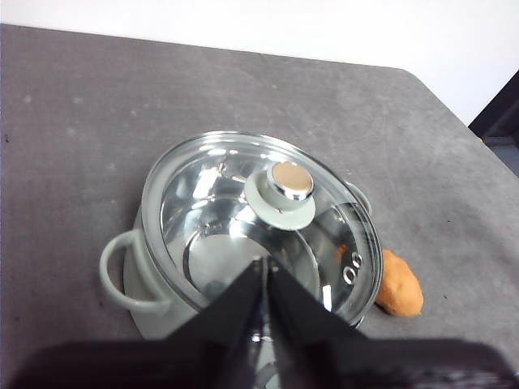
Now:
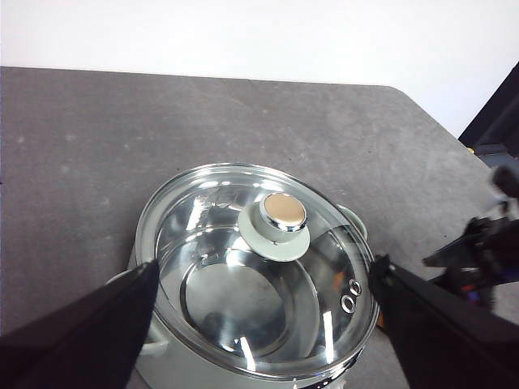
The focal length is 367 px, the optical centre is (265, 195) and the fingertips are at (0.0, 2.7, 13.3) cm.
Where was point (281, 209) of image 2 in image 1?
[288, 177]
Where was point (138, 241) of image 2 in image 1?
[144, 202]
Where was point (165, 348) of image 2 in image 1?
[167, 306]
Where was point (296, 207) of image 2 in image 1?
[303, 176]
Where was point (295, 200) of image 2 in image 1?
[303, 169]
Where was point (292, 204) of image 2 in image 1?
[299, 173]
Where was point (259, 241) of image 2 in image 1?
[264, 209]
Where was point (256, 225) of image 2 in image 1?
[263, 193]
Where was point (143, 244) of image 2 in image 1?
[148, 206]
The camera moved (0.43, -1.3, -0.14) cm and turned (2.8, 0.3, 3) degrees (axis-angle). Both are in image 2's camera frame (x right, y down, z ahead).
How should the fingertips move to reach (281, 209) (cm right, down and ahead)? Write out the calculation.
Same point in image 1: (288, 177)
Lens distortion: small
With the camera's turn undone = (288, 177) rotated by (-2.8, -0.3, -3) degrees = (286, 194)
Disparity in y = 194 - 209 = -15 px
Pixels from centre = 194 - 195 = -1 px
Depth = (focal length × move down - pixels from centre × move ahead) / disparity = (367 × (-1.3) - (-1) × (-0.14)) / (-15) = (-477.1 - 0.14) / (-15) = -477.24 / (-15) = 31.8 cm
Right of the camera = (x - centre x) × depth / focal length = (281 - 265) × 31.8 / 367 = 1.4 cm
Down from the camera = (y - centre y) × depth / focal length = (209 - 195) × 31.8 / 367 = 1.2 cm
From the fingertips = (right, down, depth) - fingertips = (1.4, 1.2, 31.8) - (0.0, 2.7, 13.3) = (1.4, -1.5, 18.5) cm
Between the fingers? no
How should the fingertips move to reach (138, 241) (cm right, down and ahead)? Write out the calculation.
Same point in image 1: (144, 202)
Lens distortion: small
With the camera's turn undone = (144, 202) rotated by (-2.8, -0.3, -3) degrees = (143, 226)
Disparity in y = 226 - 241 = -15 px
Pixels from centre = 226 - 195 = 31 px
Depth = (focal length × move down - pixels from centre × move ahead) / disparity = (367 × (-1.3) - 31 × (-0.14)) / (-15) = (-477.1 - (-4.34)) / (-15) = -472.76 / (-15) = 31.5 cm
Right of the camera = (x - centre x) × depth / focal length = (138 - 265) × 31.5 / 367 = -10.9 cm
Down from the camera = (y - centre y) × depth / focal length = (241 - 195) × 31.5 / 367 = 3.9 cm
From the fingertips = (right, down, depth) - fingertips = (-10.9, 3.9, 31.5) - (0.0, 2.7, 13.3) = (-10.9, 1.2, 18.2) cm
Between the fingers? no
